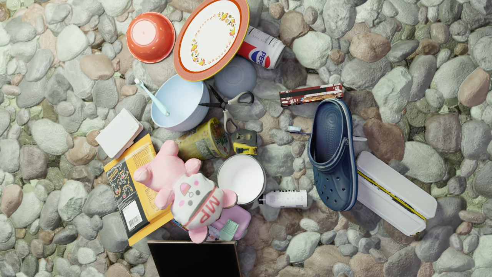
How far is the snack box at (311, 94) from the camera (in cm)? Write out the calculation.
Edges: (279, 100), (342, 90)
Actual size ≈ 14.9 cm
Size in pixels = √((342 − 279)² + (100 − 90)²) = 64 px
Focal length ≈ 350 px
Depth = focal length × actual size / size in pixels = 350 × 14.9 / 64 = 81.5 cm
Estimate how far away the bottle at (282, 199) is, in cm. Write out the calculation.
Edges: (258, 199), (307, 198)
Actual size ≈ 11.7 cm
Size in pixels = √((307 − 258)² + (199 − 198)²) = 49 px
Depth = focal length × actual size / size in pixels = 350 × 11.7 / 49 = 83.6 cm
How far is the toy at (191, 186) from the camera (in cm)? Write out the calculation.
Edges: (137, 169), (206, 237)
Actual size ≈ 21.4 cm
Size in pixels = √((206 − 137)² + (237 − 169)²) = 97 px
Depth = focal length × actual size / size in pixels = 350 × 21.4 / 97 = 77.2 cm
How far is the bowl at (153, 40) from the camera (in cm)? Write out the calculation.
Edges: (150, 11), (150, 63)
Actual size ≈ 12.8 cm
Size in pixels = 63 − 11 = 52 px
Depth = focal length × actual size / size in pixels = 350 × 12.8 / 52 = 86.2 cm
